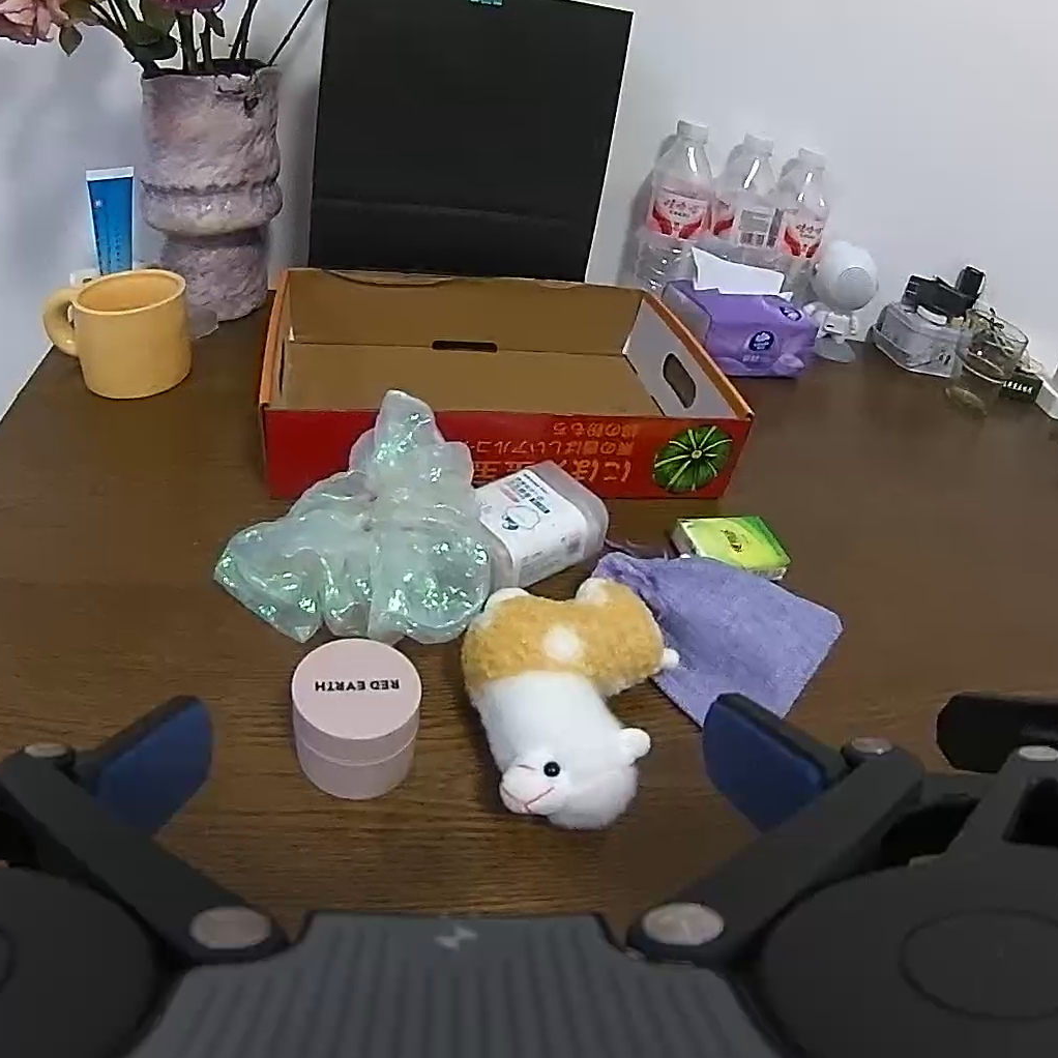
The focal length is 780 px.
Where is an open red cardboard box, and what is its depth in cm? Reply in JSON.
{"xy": [499, 460], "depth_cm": 49.4}
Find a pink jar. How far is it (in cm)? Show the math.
Position in the image: (356, 718)
Opposite edges: (291, 720), (419, 720)
Span in the image = 419 - 291 = 128 px
Real span ~ 5.3 cm
Depth = focal length * real span / span in the image = 780 * 5.3 / 128 = 32.3 cm
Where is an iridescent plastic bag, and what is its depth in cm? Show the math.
Position in the image: (364, 542)
Opposite edges: (290, 637), (472, 469)
Span in the image = sqrt((472 - 290)**2 + (637 - 469)**2) = 248 px
Real span ~ 13.1 cm
Depth = focal length * real span / span in the image = 780 * 13.1 / 248 = 41.2 cm
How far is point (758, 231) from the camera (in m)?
0.736
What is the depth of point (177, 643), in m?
0.391
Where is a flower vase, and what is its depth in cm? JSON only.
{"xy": [209, 201], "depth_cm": 60.6}
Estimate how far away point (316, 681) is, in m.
0.319
